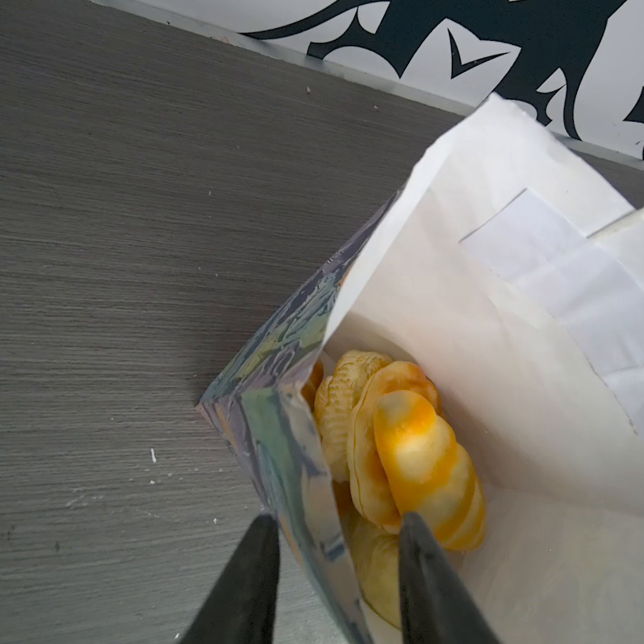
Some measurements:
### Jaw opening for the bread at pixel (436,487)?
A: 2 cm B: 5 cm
B

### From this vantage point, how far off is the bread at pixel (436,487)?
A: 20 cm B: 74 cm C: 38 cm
A

